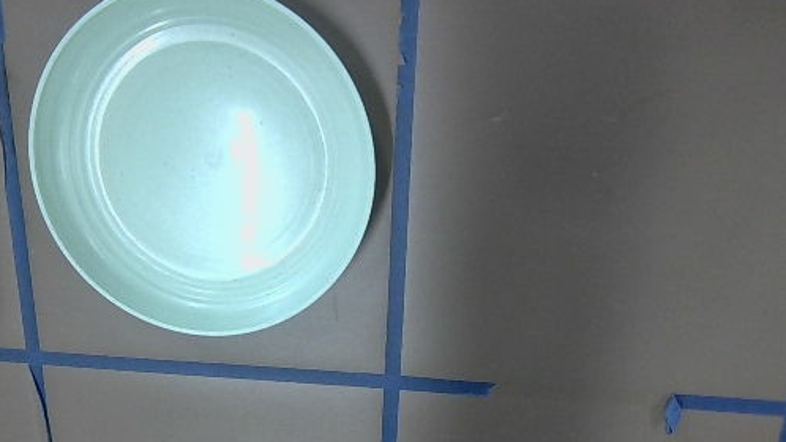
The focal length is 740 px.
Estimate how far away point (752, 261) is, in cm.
40.9
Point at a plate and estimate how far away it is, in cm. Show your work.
Location: (202, 166)
Edges: (30, 156), (373, 156)
Span in pixels = 373 - 30 = 343 px
Physical span: about 19.4 cm
Distance = focal length * physical span / span in pixels = 740 * 19.4 / 343 = 41.9 cm
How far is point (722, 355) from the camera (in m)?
0.428
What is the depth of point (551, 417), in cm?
45.4
